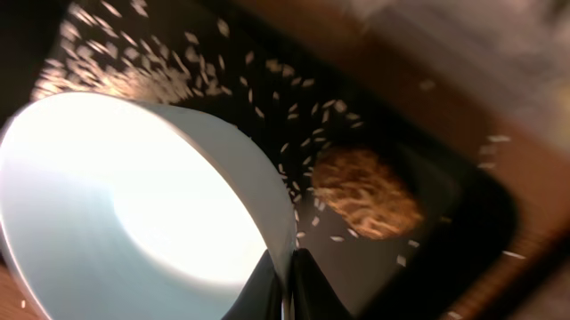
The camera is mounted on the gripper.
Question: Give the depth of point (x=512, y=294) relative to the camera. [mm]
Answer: 182 mm

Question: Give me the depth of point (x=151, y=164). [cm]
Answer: 12.8 cm

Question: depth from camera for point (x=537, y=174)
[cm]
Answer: 16.5 cm

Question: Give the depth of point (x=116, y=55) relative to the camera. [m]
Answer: 0.167 m

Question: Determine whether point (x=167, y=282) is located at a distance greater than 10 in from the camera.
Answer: nope

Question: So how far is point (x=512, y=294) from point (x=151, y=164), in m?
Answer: 0.226 m

